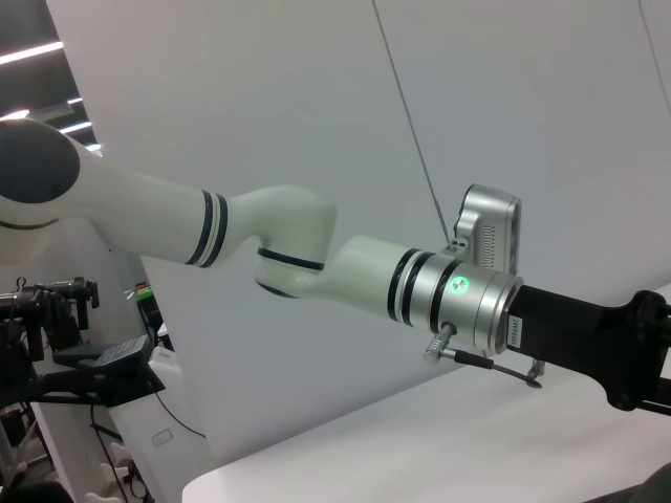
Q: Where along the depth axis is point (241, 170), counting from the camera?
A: approx. 0.828 m
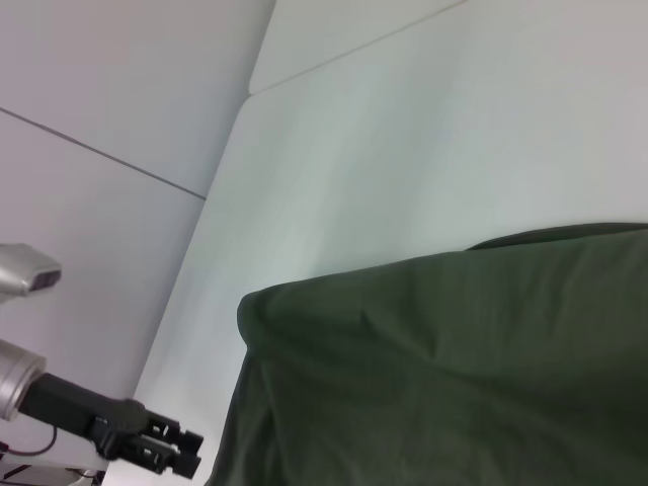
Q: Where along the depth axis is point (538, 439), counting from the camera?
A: approx. 0.315 m
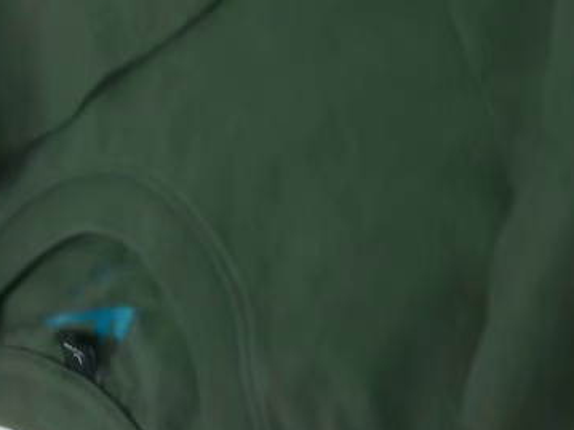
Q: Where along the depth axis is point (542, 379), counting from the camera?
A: approx. 0.197 m
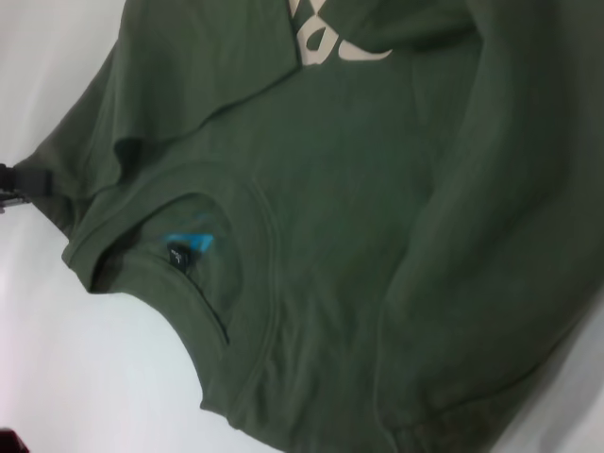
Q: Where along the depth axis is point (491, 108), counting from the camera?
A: approx. 0.225 m
